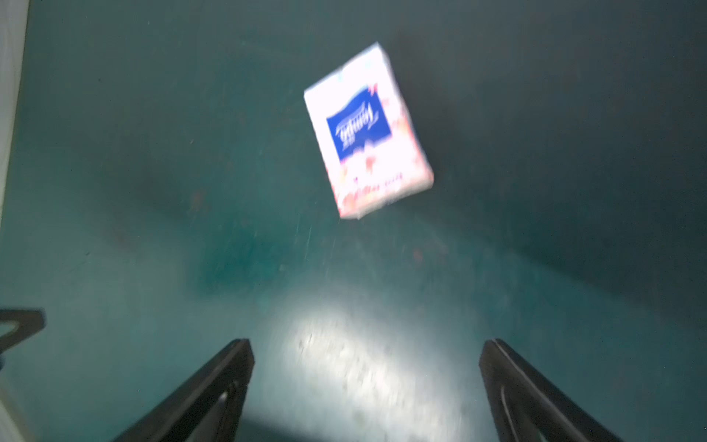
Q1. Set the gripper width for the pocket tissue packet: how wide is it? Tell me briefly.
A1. Probably around 5.2 cm.

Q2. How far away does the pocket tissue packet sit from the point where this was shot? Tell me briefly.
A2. Somewhere near 13.5 cm.

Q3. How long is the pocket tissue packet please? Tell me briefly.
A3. About 7.8 cm.

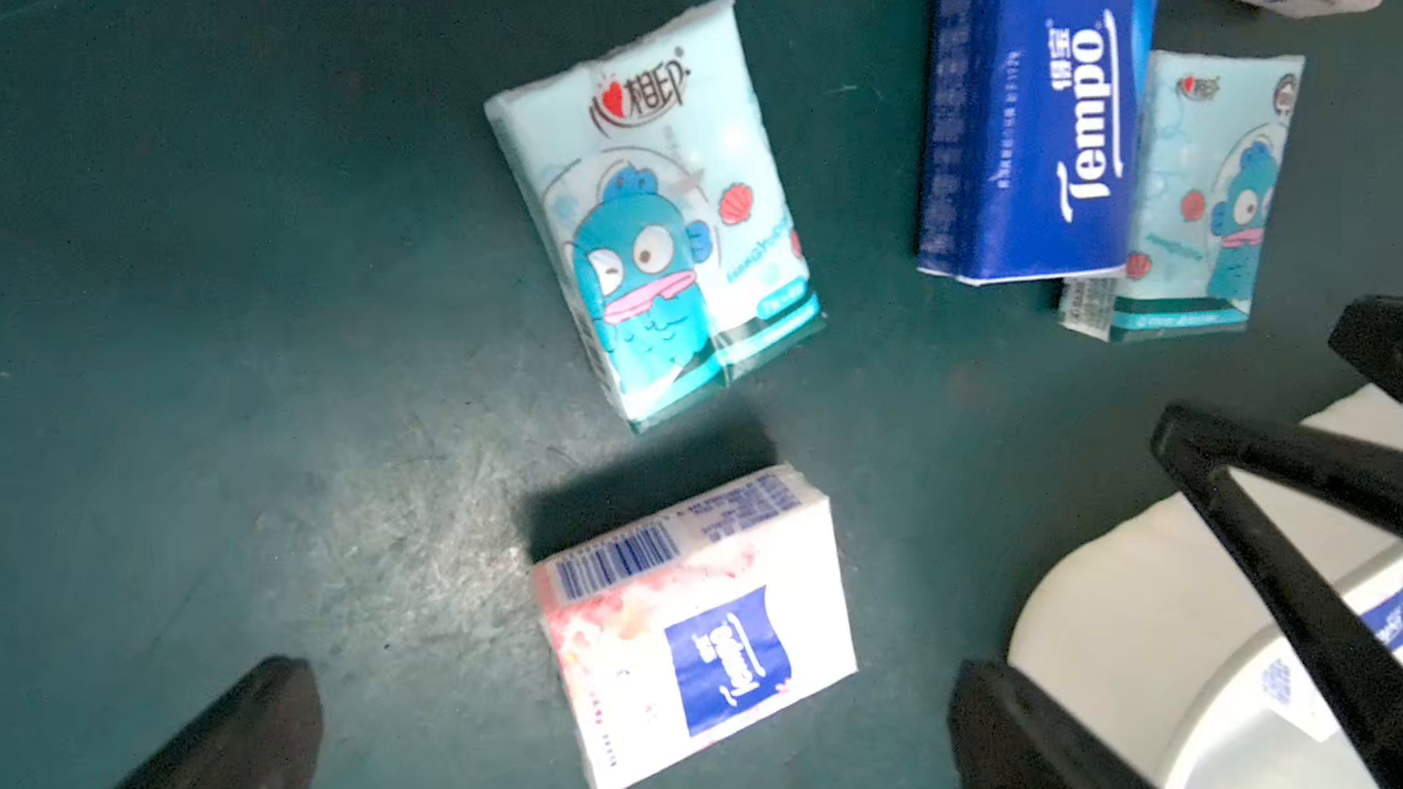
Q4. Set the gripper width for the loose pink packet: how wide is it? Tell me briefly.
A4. Probably around 7.1 cm.

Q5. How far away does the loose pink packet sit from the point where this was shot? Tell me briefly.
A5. Somewhere near 16.1 cm.

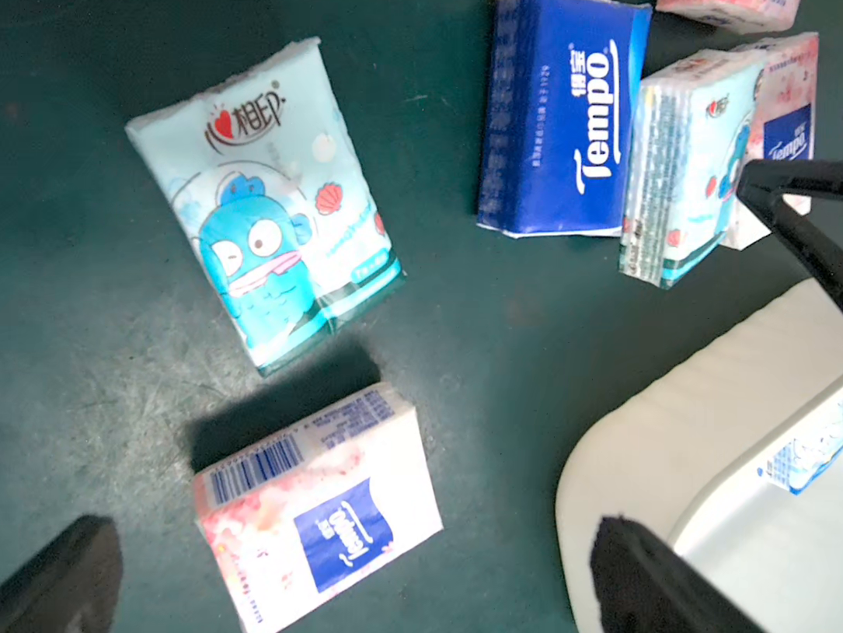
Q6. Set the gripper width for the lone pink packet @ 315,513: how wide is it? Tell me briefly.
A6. Probably around 7.1 cm.

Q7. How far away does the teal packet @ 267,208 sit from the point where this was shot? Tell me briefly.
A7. Somewhere near 13.4 cm.

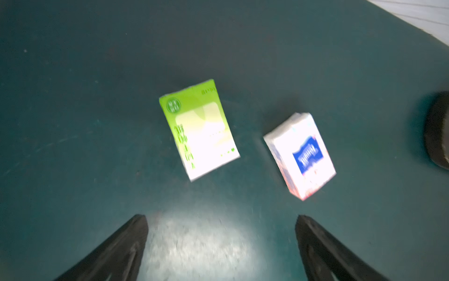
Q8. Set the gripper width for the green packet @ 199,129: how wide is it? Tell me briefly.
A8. Probably around 5.0 cm.

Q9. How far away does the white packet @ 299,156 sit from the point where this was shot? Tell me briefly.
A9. Somewhere near 16.4 cm.

